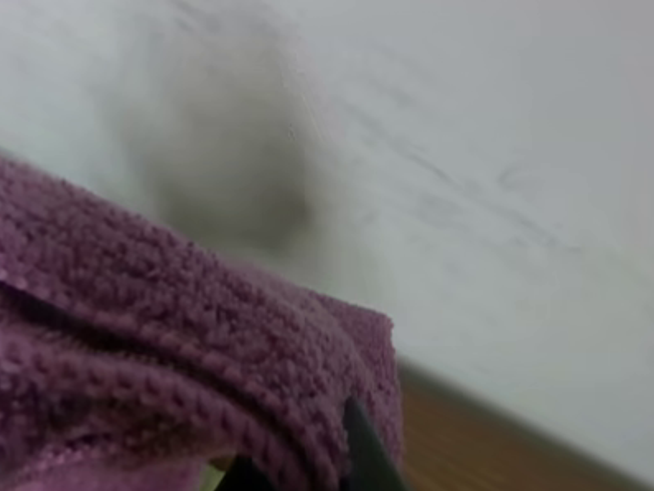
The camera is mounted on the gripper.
Tell me the distance from the viewpoint to pixel (623, 25). Report lengths in centimeters. Tell me briefly.
=> Looking through the camera, pixel (623, 25) is about 21.8 centimeters away.
Which is further into the scene, pixel (600, 483) or pixel (529, 320)? Tell me briefly.
=> Between pixel (600, 483) and pixel (529, 320), the object deeper in the scene is pixel (600, 483).
Tell me how far it is between pixel (210, 45) and pixel (600, 483). Report lengths in centimeters. Tell me briefly.
=> The estimated distance from pixel (600, 483) to pixel (210, 45) is 46.0 centimeters.
